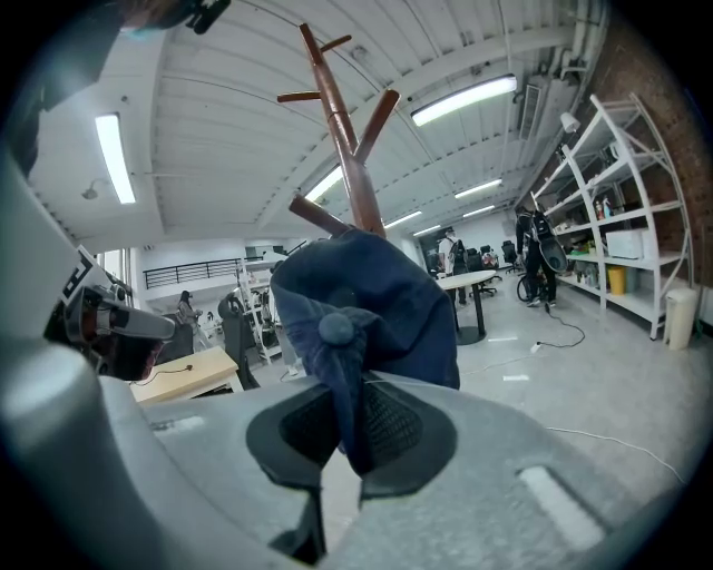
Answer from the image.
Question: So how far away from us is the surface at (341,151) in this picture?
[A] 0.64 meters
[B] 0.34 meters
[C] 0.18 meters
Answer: C

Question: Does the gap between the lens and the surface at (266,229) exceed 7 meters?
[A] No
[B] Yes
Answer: A

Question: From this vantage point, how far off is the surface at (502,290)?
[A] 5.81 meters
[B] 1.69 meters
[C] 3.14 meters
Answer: C

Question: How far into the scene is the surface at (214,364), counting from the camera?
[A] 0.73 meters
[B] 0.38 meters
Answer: A

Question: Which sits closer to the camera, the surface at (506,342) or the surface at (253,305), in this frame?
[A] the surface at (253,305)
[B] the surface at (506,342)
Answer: B

